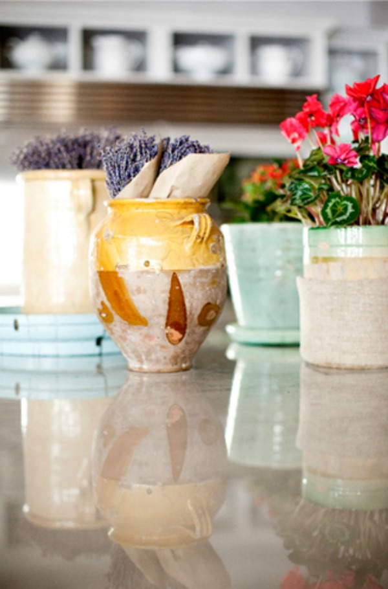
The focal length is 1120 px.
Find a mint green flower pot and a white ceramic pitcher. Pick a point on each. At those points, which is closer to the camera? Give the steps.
Mint green flower pot: at (264, 280), depth ≈ 195.3 cm
White ceramic pitcher: at (116, 54), depth ≈ 435.3 cm
Comparison: 195.3 < 435.3
Closer to the camera: mint green flower pot
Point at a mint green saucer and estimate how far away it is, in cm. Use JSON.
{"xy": [262, 336], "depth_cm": 195.1}
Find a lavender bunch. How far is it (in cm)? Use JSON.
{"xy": [64, 151], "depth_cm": 183.4}
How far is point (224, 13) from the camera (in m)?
4.392
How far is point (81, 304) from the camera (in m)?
1.827
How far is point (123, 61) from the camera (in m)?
4.379
